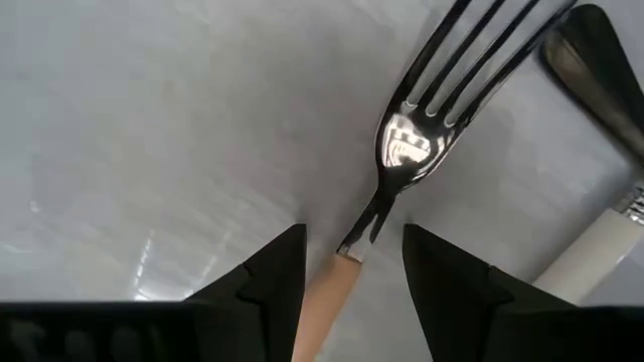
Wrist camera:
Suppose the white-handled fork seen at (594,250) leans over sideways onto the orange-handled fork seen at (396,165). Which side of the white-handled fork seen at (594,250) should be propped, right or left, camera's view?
Left.
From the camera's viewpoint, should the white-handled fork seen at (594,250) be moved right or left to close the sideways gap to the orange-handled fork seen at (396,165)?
Left.
